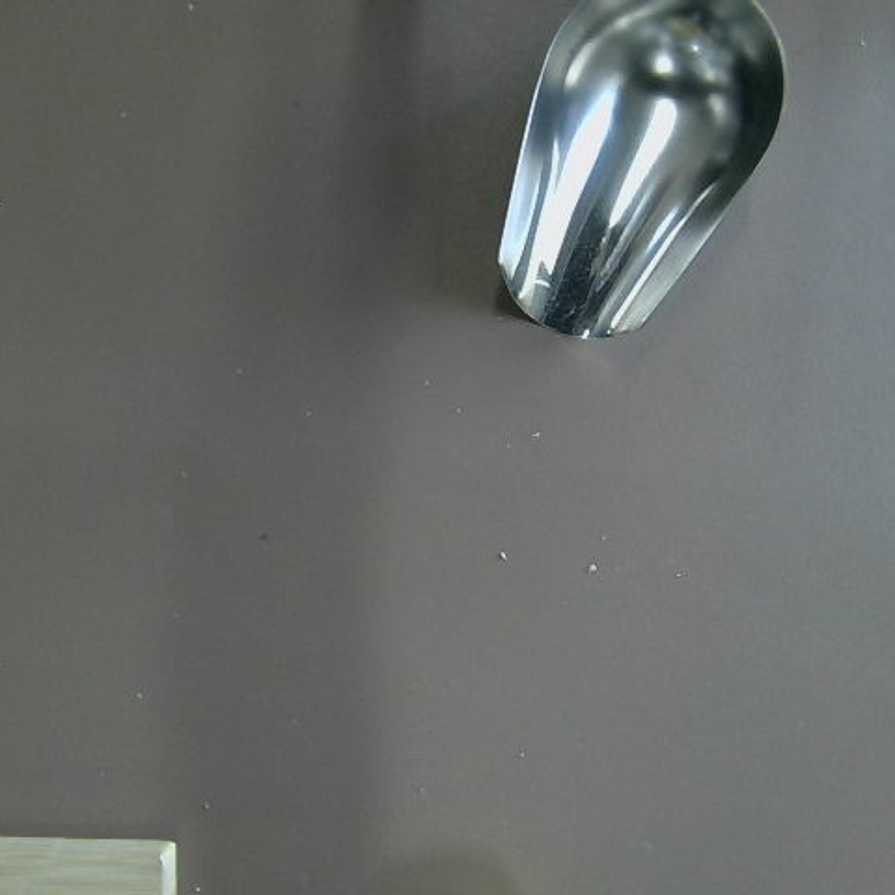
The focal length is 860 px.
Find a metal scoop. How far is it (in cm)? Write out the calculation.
Location: (653, 116)
Endpoints: (529, 126), (737, 191)
Size in the image = √((737 - 529)² + (191 - 126)²) = 218 px
True size ≈ 9.0 cm
Distance = focal length · true size / size in the image = 860 · 9.0 / 218 = 35.5 cm
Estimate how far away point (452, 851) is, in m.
0.380
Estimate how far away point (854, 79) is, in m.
0.384
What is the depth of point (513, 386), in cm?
38.4
